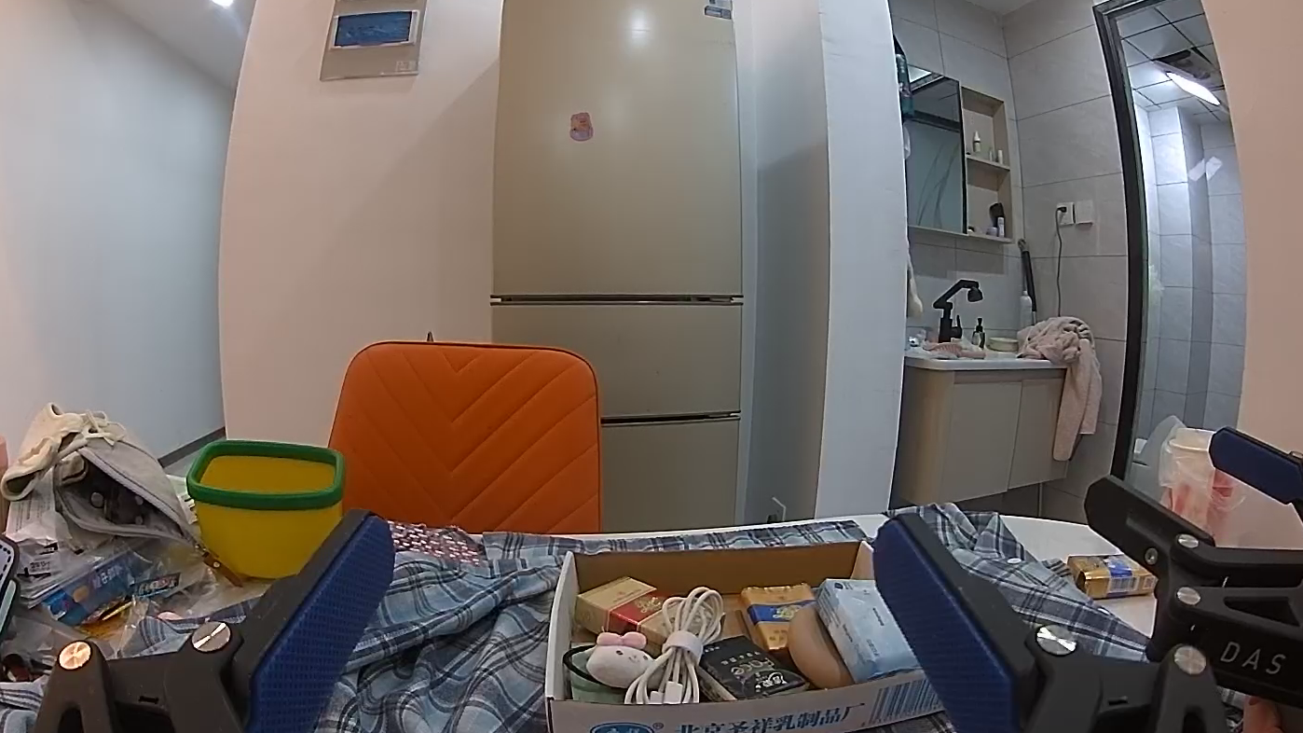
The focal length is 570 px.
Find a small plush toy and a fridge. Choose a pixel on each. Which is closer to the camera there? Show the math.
Small plush toy: pixel (619, 657), depth ≈ 28.3 cm
Fridge: pixel (619, 136), depth ≈ 111.7 cm
Compare the depths: 28.3 < 111.7
Answer: small plush toy
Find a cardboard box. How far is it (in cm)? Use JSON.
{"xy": [613, 729], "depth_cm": 24.0}
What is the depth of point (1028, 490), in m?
1.787
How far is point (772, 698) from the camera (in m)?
0.241
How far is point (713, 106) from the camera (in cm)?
114.9
